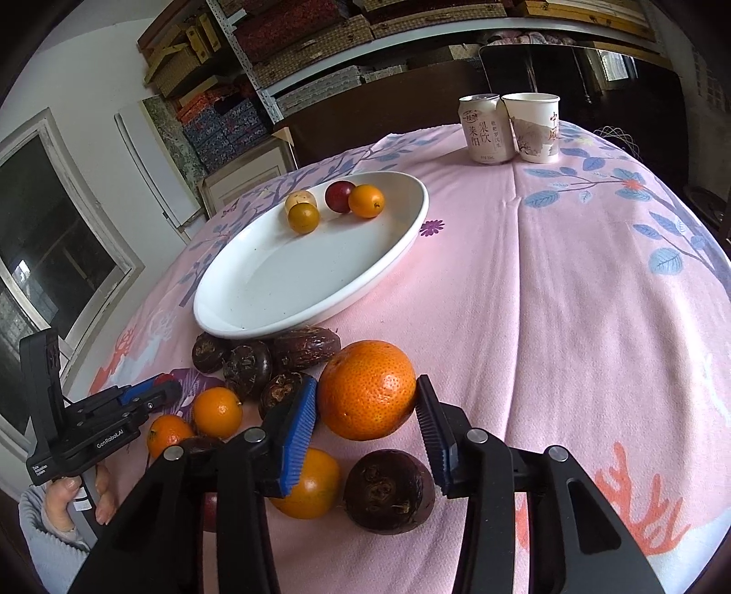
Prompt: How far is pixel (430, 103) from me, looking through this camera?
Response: 84.2 cm

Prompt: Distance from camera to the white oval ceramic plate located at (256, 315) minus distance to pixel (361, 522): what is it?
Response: 14.5 cm

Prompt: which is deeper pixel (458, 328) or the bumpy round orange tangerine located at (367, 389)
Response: Pixel (458, 328)

